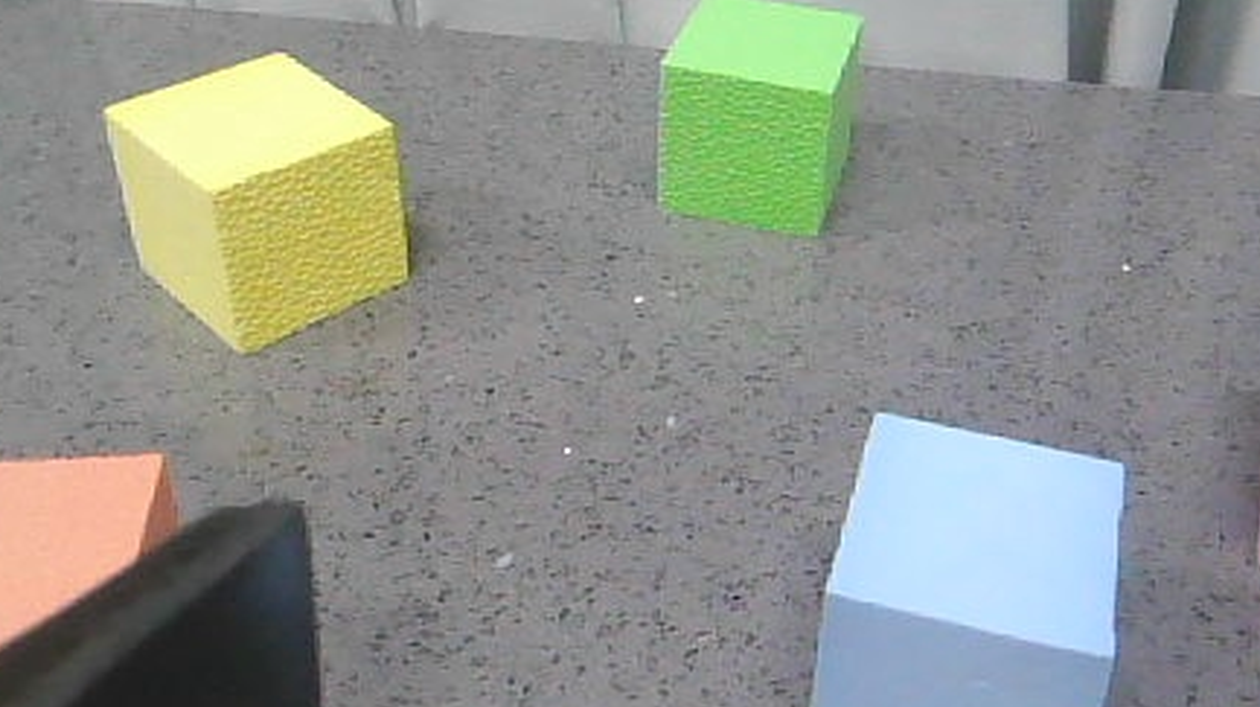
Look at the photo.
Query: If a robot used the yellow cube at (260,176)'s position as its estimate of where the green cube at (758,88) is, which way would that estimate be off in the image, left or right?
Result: left
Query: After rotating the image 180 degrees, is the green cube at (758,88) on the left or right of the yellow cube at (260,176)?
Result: left
